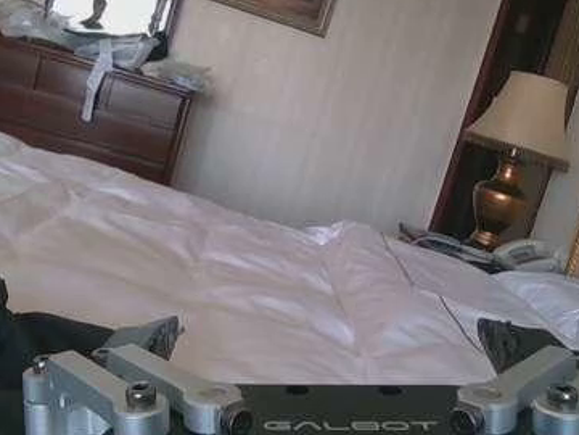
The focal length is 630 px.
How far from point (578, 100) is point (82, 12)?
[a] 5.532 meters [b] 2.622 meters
[b]
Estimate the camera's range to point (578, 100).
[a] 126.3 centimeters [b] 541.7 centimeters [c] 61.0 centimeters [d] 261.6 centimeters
[d]
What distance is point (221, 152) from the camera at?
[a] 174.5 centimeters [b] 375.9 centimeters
[b]
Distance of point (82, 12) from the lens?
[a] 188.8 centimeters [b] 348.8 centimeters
[b]
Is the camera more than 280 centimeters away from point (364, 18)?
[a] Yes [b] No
[a]
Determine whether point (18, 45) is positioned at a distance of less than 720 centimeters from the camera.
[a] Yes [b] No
[a]
